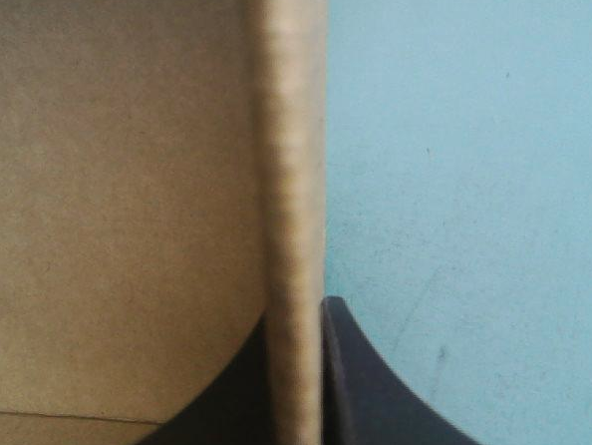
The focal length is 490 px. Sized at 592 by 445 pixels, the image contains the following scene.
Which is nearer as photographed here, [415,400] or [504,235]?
[415,400]

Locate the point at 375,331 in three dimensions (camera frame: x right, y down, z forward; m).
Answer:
(0.055, 0.075, 0.344)

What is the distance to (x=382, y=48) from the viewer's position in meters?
0.380

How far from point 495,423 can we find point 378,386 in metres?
0.297

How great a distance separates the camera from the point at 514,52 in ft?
1.236

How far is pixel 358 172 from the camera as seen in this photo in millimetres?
363

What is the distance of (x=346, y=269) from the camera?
0.352 metres

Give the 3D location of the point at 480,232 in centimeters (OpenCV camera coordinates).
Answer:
(13.2, 0.7, 35.3)

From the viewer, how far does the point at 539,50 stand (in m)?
0.377

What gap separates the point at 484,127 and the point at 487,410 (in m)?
0.199

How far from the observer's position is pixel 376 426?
6.9 cm

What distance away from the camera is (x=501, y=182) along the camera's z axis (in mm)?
360

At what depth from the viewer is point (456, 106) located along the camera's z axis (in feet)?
1.215

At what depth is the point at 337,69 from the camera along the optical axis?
0.378 metres

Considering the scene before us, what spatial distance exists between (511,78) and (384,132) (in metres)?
0.107

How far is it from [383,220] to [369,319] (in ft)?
0.234

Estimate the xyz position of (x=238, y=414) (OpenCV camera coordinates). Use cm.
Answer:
(-0.8, 2.8, 7.3)

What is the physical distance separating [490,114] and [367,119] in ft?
0.304

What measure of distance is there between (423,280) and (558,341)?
0.322 ft

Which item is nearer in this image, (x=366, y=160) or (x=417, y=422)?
(x=417, y=422)
